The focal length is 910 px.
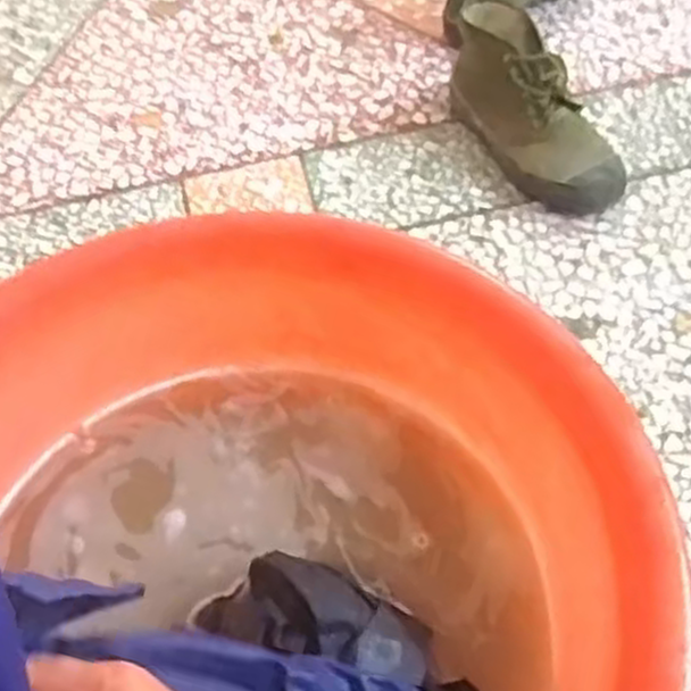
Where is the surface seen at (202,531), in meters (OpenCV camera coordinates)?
(-0.132, 0.171, 0.823)

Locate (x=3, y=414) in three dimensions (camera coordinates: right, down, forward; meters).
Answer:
(-0.311, 0.063, 0.813)

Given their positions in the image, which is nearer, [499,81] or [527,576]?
[527,576]

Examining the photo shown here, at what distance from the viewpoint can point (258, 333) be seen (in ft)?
2.957

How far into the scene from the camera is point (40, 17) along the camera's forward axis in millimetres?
1350

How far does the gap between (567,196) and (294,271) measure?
373 mm

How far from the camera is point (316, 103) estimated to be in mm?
1208

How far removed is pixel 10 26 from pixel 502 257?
0.809 m

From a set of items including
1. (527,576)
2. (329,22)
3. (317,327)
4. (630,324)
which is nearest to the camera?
(527,576)

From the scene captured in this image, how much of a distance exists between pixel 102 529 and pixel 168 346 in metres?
0.189

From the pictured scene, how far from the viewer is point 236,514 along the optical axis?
2.748 ft

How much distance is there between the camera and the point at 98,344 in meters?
0.853

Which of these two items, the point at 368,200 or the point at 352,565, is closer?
the point at 352,565

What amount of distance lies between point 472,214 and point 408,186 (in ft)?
0.285

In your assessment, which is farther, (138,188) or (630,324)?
(138,188)

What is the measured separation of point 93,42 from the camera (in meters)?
1.307

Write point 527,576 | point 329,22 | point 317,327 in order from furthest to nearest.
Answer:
point 329,22
point 317,327
point 527,576

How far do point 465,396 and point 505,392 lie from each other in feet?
0.158

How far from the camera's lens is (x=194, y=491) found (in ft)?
2.780

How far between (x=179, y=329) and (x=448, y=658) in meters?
0.398

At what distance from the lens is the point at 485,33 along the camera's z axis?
3.437ft

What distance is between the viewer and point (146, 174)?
1.148 m

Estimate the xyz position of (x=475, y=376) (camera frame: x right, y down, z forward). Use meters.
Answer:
(0.111, 0.027, 0.782)
